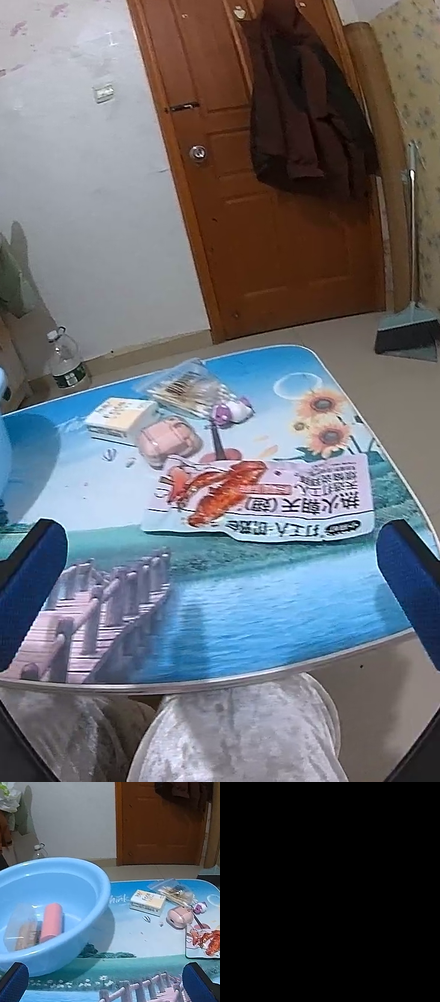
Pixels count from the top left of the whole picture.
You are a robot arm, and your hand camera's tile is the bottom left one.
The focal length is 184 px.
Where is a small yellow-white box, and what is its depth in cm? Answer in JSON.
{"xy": [147, 899], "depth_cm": 35.3}
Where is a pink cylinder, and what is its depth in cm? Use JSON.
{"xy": [52, 921], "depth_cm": 28.9}
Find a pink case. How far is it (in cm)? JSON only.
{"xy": [179, 914], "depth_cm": 30.5}
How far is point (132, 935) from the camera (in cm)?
30.9
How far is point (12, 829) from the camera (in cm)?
112.2
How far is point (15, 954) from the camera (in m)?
0.158
